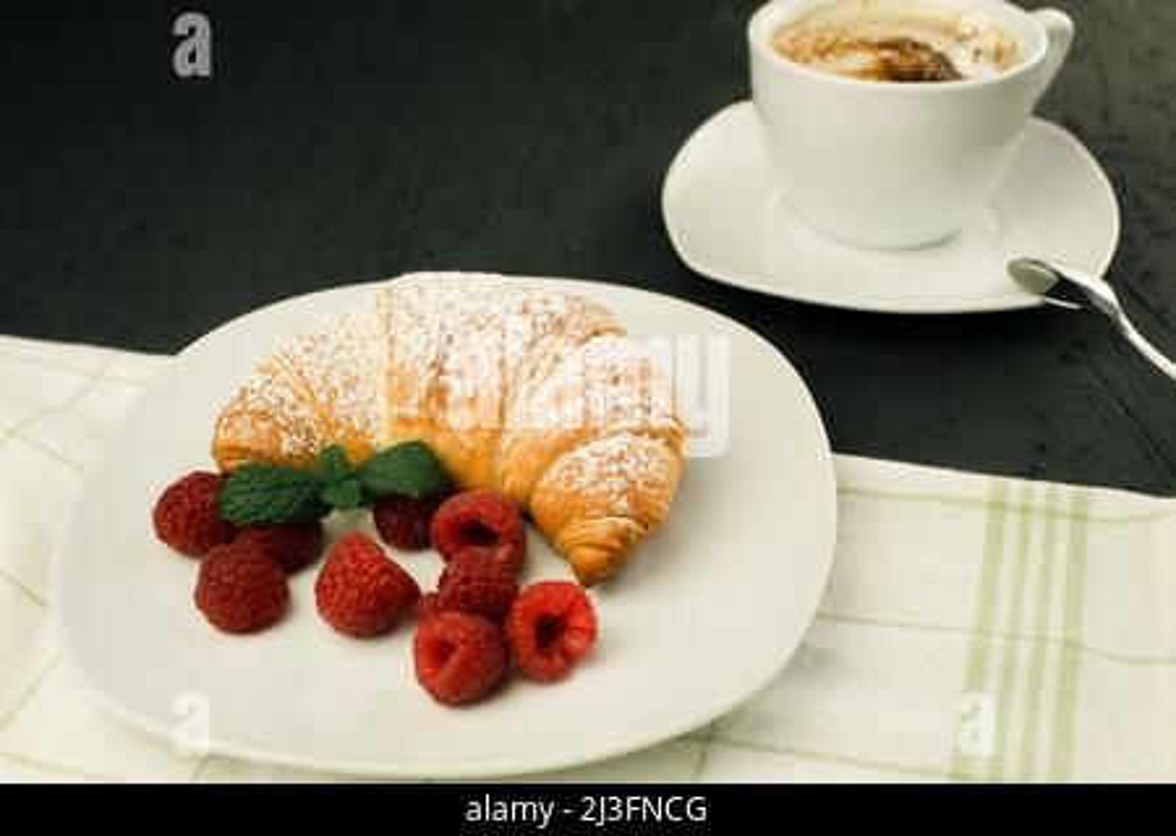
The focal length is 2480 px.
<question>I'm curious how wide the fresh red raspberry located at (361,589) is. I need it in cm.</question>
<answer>2.2 cm</answer>
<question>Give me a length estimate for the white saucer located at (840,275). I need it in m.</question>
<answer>0.148 m</answer>
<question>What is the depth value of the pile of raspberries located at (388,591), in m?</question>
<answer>0.630 m</answer>
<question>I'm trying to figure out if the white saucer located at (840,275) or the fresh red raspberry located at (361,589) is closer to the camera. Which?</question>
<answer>the fresh red raspberry</answer>
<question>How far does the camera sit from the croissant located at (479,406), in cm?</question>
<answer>67.5 cm</answer>
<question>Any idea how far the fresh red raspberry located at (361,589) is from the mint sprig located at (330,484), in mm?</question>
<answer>48 mm</answer>
